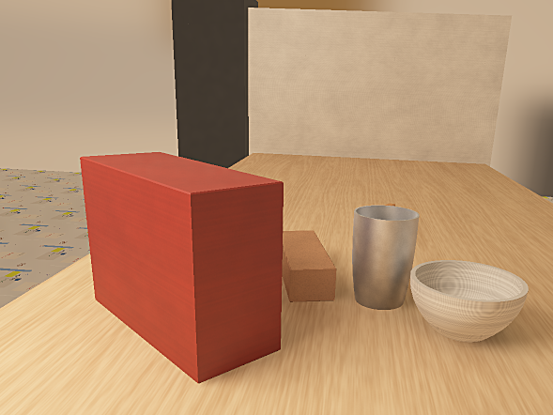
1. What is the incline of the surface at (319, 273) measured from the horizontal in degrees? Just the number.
88
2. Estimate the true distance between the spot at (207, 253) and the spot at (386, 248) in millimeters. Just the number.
154
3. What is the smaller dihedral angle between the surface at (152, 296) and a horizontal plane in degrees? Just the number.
90
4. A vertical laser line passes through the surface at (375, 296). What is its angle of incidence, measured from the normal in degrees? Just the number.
81
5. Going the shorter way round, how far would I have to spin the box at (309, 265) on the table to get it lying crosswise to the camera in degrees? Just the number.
85
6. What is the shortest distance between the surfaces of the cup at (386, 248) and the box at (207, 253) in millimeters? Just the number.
92
